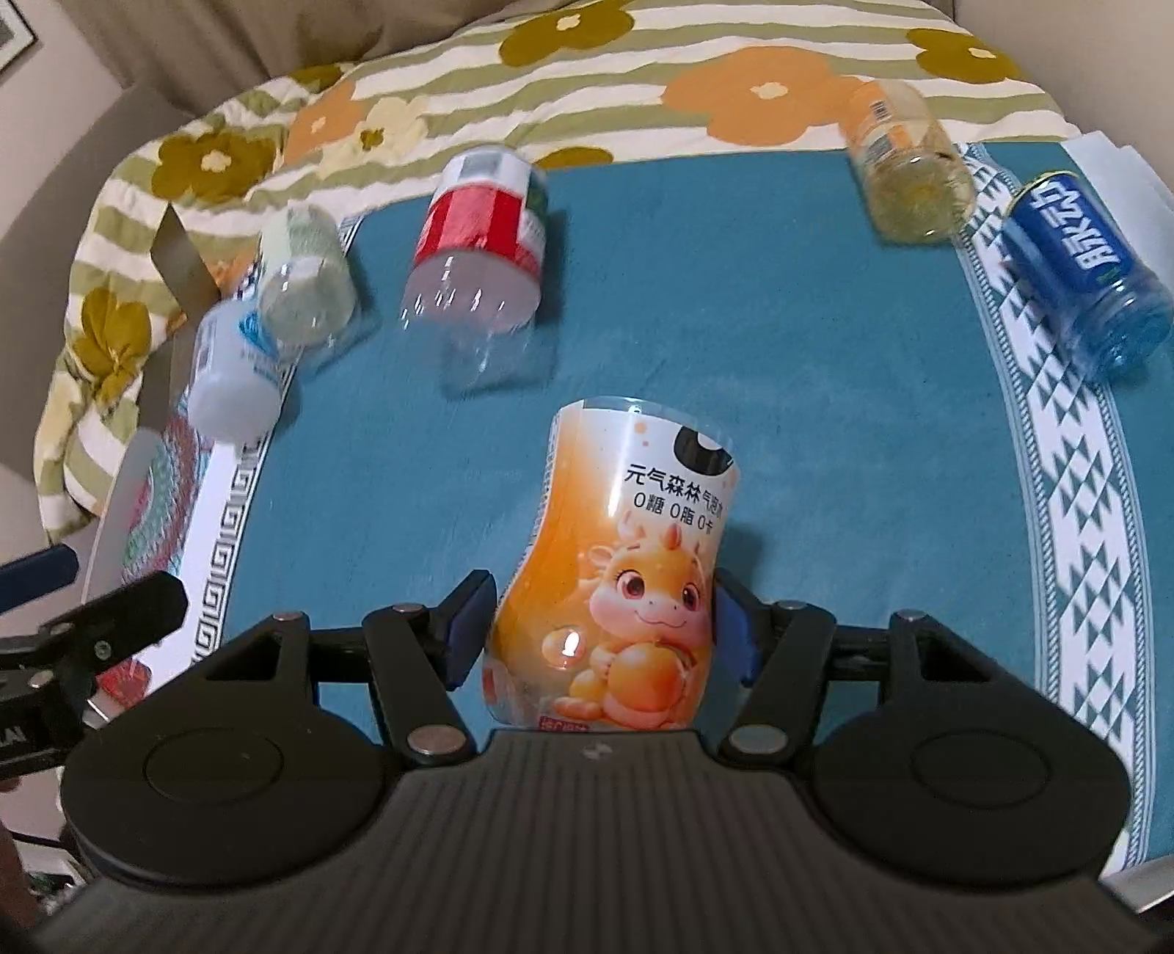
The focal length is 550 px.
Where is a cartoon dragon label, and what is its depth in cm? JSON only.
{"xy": [624, 558], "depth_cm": 11.4}
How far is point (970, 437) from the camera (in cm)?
19.4
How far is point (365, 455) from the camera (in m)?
0.268
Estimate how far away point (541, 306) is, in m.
0.277
